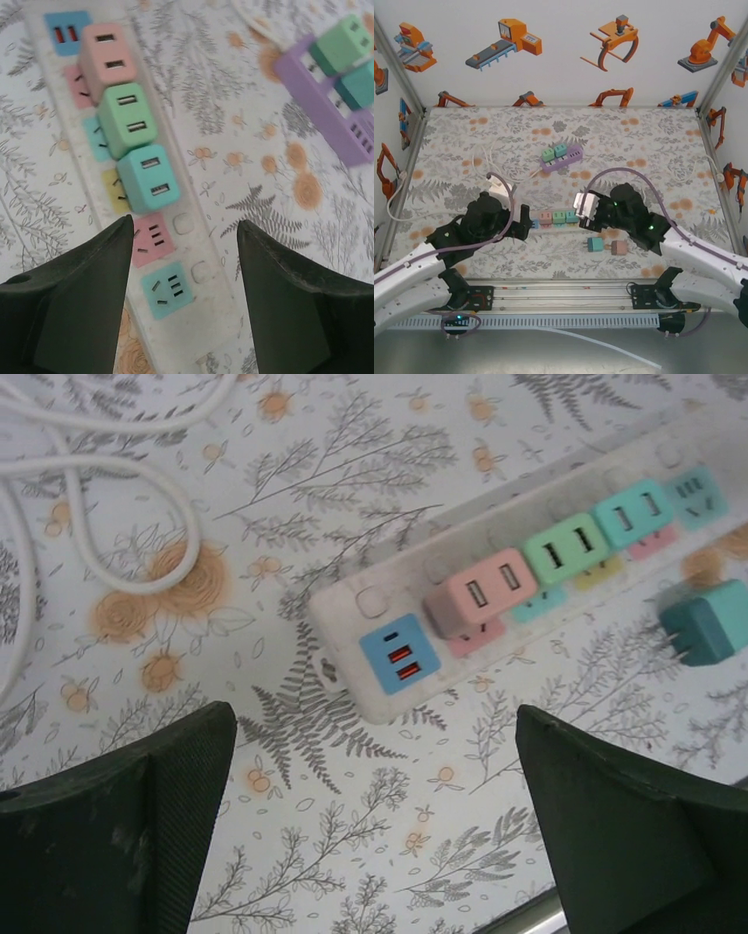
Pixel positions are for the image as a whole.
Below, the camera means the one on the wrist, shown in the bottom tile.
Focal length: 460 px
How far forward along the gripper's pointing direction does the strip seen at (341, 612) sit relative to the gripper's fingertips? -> 90 mm in the pointing direction.
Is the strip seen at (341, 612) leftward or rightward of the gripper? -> Hmm, left.
